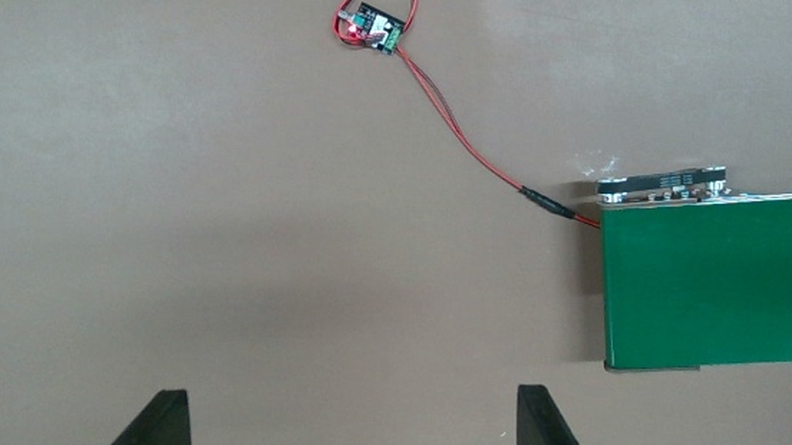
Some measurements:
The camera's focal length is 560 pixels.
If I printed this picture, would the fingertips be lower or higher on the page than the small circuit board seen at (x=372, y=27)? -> lower
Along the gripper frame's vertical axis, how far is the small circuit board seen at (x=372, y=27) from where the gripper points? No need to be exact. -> up: 19 cm
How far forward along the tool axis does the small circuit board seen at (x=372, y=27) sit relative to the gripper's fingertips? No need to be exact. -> about 40 cm
